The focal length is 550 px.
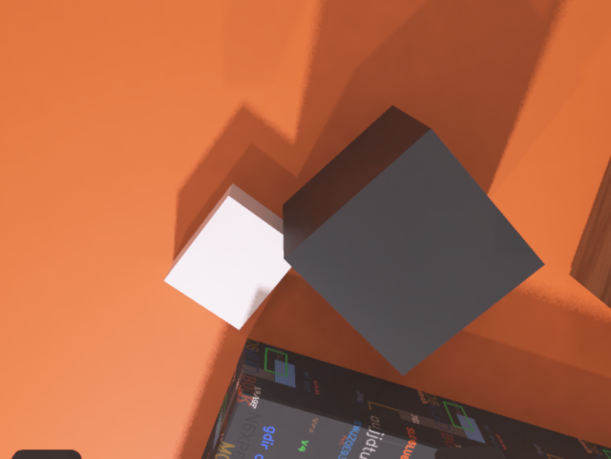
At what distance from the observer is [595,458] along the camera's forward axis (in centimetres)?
20.1

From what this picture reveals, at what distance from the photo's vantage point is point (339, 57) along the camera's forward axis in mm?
162

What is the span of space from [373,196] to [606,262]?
0.088 metres

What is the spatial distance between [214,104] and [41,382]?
11.6cm

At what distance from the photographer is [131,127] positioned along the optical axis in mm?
166

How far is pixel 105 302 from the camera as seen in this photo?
18.4cm

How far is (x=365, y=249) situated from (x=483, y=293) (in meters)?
0.033

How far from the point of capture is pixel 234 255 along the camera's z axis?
165mm

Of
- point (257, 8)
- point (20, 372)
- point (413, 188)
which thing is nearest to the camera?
point (413, 188)

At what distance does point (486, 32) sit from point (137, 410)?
0.562 feet

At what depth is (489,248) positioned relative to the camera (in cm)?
13.4

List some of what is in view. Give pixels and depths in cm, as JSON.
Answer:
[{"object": "block", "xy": [232, 258], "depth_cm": 16.5}]

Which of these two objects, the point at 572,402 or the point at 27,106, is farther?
the point at 572,402

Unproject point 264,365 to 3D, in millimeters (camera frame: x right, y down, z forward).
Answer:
(-13, 44, 178)

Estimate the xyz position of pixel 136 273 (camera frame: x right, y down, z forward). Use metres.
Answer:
(-0.055, 0.015, 0.181)

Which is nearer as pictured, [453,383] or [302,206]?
[302,206]

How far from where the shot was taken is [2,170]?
16.8cm

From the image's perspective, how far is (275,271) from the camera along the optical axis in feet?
0.549
